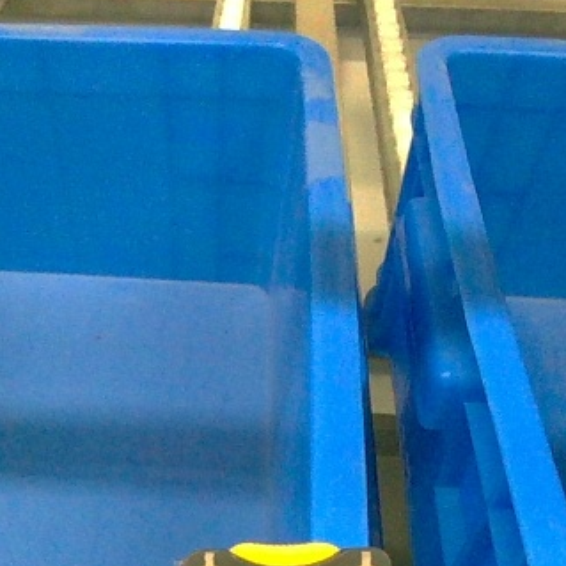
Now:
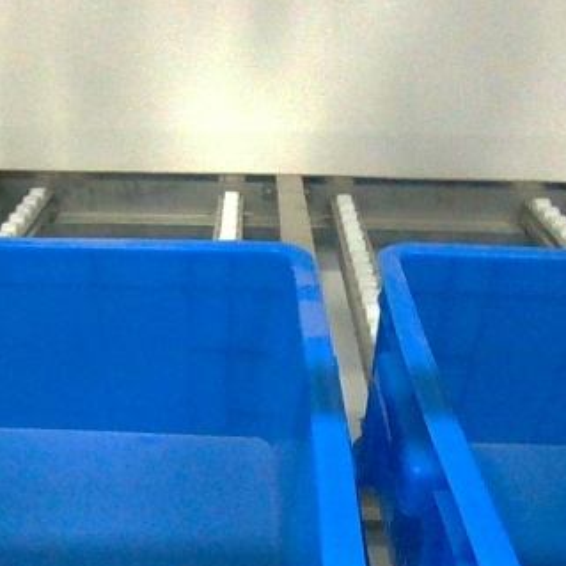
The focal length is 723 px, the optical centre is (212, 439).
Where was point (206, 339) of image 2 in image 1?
[189, 165]
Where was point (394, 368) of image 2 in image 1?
[426, 218]
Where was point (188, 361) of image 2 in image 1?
[168, 192]
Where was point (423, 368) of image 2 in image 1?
[466, 229]
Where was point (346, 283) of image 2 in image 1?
[372, 80]
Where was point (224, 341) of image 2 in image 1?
[212, 168]
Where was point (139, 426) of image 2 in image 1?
[112, 271]
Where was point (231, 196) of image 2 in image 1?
out of view
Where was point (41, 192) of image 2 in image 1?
out of view
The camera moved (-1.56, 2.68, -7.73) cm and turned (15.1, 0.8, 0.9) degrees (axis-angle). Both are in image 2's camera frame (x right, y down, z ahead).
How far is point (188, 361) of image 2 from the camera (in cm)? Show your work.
Match in image 1: (168, 192)
Lens distortion: small
Corrected for the turn = (168, 192) rotated by (-15.1, -0.8, -0.9) degrees = (158, 392)
Parallax in y = 392 - 361 = 31 px
Pixels from centre = 392 - 439 = -47 px
Depth = (focal length · move down - pixels from centre · move ahead) / parallax = (723 · 2.68 - (-47) · (-7.73)) / 31 = (1937.64 - 363.31) / 31 = 1574.33 / 31 = 50.8 cm
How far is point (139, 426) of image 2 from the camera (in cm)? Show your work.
Match in image 1: (112, 271)
Lens distortion: small
Corrected for the turn = (112, 271) rotated by (-15.1, -0.8, -0.9) degrees = (103, 466)
Parallax in y = 466 - 426 = 40 px
Pixels from centre = 466 - 439 = 27 px
Depth = (focal length · move down - pixels from centre · move ahead) / parallax = (723 · 2.68 - 27 · (-7.73)) / 40 = (1937.64 - (-208.71)) / 40 = 2146.35 / 40 = 53.7 cm
